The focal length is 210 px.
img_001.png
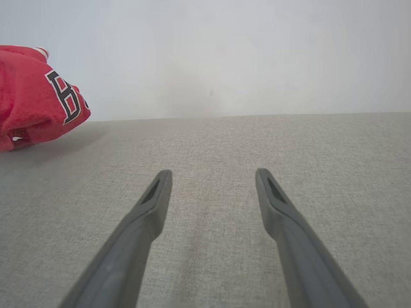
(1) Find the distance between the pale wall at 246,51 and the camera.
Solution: It's 46.1cm away.
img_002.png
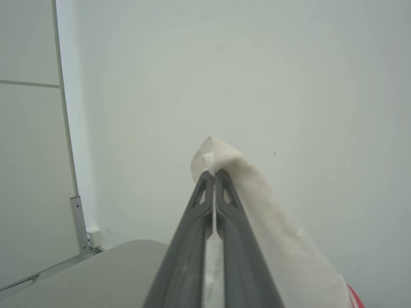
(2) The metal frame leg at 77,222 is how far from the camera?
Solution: The depth is 102.7cm.
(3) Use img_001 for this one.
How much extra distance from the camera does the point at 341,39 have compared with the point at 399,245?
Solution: Approximately 28.1cm.
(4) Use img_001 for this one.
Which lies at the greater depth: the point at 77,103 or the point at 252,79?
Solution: Looks like the point at 252,79.
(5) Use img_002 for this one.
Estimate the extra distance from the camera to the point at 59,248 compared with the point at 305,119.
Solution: The point at 59,248 is farther by 51.1cm.
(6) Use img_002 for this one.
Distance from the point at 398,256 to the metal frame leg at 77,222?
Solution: They're about 121.4cm apart.
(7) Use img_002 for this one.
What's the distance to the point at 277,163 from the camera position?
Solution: Somewhere near 50.6cm.
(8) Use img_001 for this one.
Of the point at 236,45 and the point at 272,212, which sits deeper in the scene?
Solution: My answer is the point at 236,45.
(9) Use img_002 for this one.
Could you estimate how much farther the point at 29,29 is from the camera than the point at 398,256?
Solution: by 51.3cm
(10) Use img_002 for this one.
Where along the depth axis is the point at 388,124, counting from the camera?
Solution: It's about 36.9cm away.
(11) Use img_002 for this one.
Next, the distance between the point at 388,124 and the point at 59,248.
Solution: My estimate is 129.2cm.
